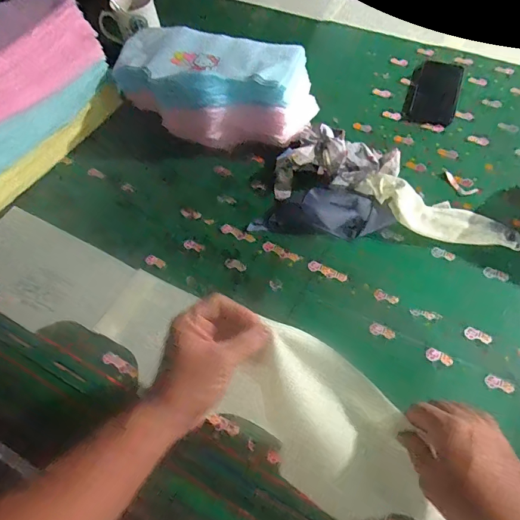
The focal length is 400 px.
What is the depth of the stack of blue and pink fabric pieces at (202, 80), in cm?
71.7
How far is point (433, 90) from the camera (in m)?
0.747
